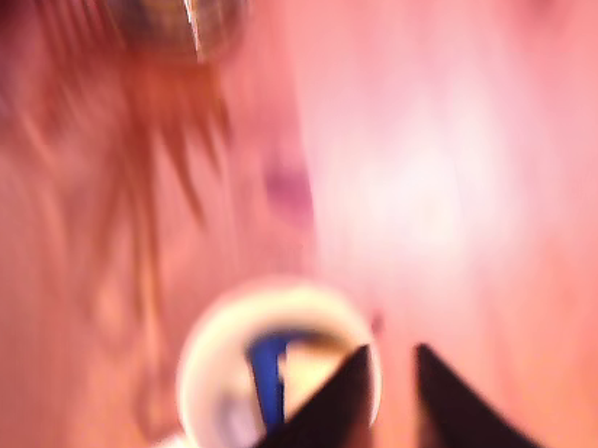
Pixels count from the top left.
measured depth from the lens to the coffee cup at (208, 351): 27.5 centimeters
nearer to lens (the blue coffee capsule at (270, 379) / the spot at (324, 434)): the spot at (324, 434)
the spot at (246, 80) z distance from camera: 38.5 centimeters
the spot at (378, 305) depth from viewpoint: 34.3 centimeters
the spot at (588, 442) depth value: 31.7 centimeters
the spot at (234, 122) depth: 37.7 centimeters
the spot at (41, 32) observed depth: 39.9 centimeters
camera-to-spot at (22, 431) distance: 33.2 centimeters
